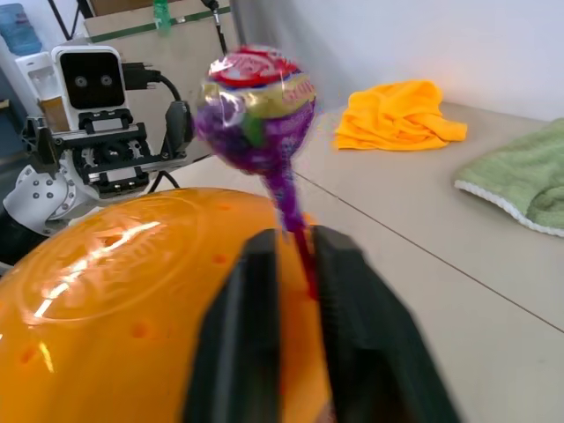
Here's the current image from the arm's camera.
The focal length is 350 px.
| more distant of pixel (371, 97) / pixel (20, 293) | pixel (371, 97) |
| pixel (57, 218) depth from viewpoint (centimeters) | 31.3 |
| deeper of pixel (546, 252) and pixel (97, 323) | pixel (546, 252) |
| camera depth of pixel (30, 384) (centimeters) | 9.0 |
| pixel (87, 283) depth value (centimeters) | 10.6 |
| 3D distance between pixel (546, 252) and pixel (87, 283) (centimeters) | 39.5 |
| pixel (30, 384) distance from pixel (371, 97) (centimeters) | 64.1 |
